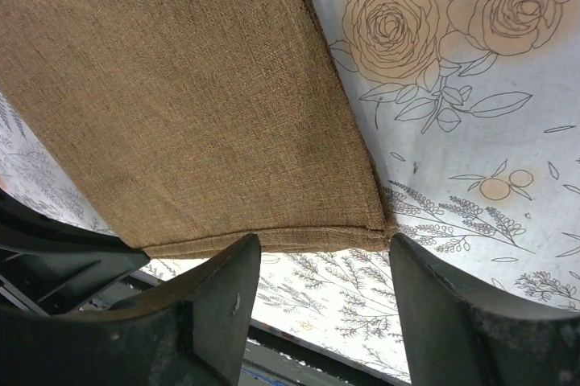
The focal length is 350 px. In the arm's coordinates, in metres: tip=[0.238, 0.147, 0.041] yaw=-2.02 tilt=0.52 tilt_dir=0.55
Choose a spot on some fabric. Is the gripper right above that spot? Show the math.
Fabric: at (176, 96)
Going straight down, the gripper lands at: (353, 199)
Offset right in the picture ≈ -0.103 m
Offset up in the picture ≈ 0.039 m
Picture right, in the arm's axes = (cos(yaw), sin(yaw)) = (cos(-2.02), sin(-2.02)) = (-0.434, -0.901)
Picture up, in the arm's axes = (-sin(yaw), cos(yaw)) = (0.901, -0.434)
Move = offset right · picture right + offset up · picture up = -0.103 · (-0.434, -0.901) + 0.039 · (0.901, -0.434) = (0.080, 0.076) m
Goal = tip + move = (0.238, 0.147) + (0.080, 0.076) = (0.318, 0.223) m
Distance to move = √(0.080² + 0.076²) = 0.110 m
Lined up (within 0.02 m)? 0.110 ≥ 0.02, so no
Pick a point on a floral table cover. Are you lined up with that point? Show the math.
Floral table cover: at (504, 88)
Going straight down, the gripper lands at: (353, 199)
Offset right in the picture ≈ 0.054 m
Offset up in the picture ≈ 0.060 m
Picture right, in the arm's axes = (cos(yaw), sin(yaw)) = (cos(-2.02), sin(-2.02)) = (-0.434, -0.901)
Picture up, in the arm's axes = (-sin(yaw), cos(yaw)) = (0.901, -0.434)
Move = offset right · picture right + offset up · picture up = 0.054 · (-0.434, -0.901) + 0.060 · (0.901, -0.434) = (0.031, -0.075) m
Goal = tip + move = (0.238, 0.147) + (0.031, -0.075) = (0.269, 0.072) m
Distance to move = √(0.031² + (-0.075)²) = 0.081 m
Lined up (within 0.02 m)? 0.081 ≥ 0.02, so no
